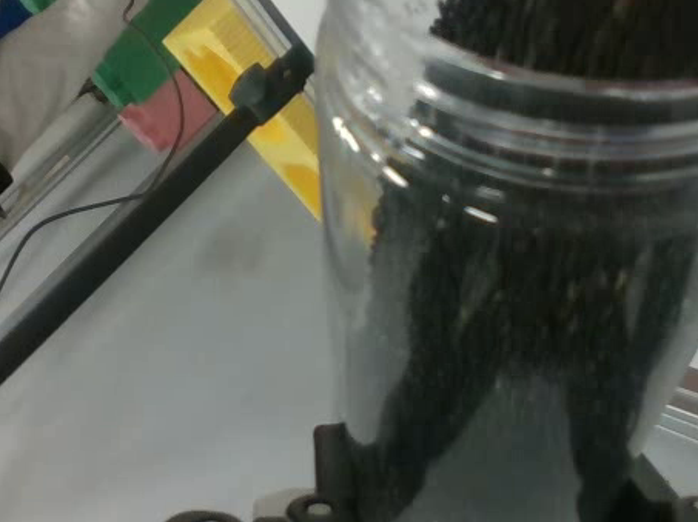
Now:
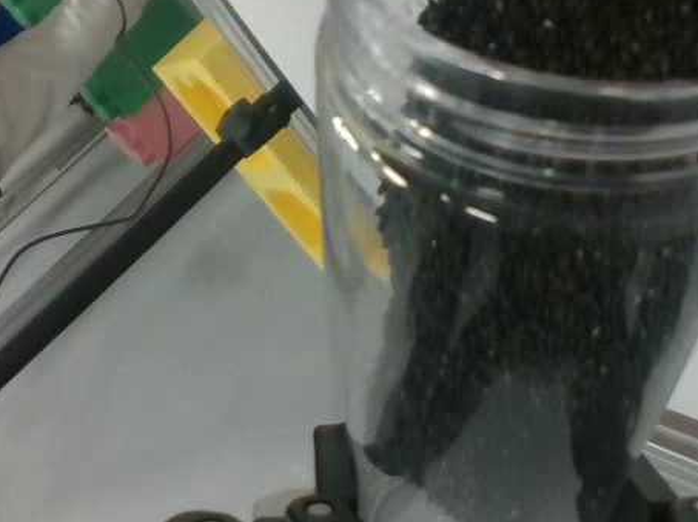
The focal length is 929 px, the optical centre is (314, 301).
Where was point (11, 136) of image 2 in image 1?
[22, 123]
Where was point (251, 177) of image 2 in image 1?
[265, 150]
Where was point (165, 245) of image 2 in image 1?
[180, 231]
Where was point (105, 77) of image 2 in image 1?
[116, 59]
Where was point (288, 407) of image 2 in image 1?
[309, 389]
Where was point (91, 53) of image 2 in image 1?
[101, 38]
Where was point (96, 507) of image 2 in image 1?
[116, 494]
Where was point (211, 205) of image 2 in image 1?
[225, 189]
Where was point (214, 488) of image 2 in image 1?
[235, 473]
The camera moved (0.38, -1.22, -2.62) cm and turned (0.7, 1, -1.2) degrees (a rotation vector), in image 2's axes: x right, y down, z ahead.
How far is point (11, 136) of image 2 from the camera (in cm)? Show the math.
Match in image 1: (22, 123)
Lens distortion: small
Without the rotation = (22, 123) rotated by (-0.7, -1, 1.2) degrees = (8, 128)
Shift in y = 128 - 136 = -8 px, too small to triangulate
Depth: about 201.8 cm
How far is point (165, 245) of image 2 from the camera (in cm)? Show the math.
Match in image 1: (180, 231)
Lens distortion: small
Without the rotation = (180, 231) rotated by (-0.7, -1, 1.2) degrees = (165, 239)
Shift in y = 239 - 245 = -6 px, too small to triangulate
Depth: about 196.0 cm
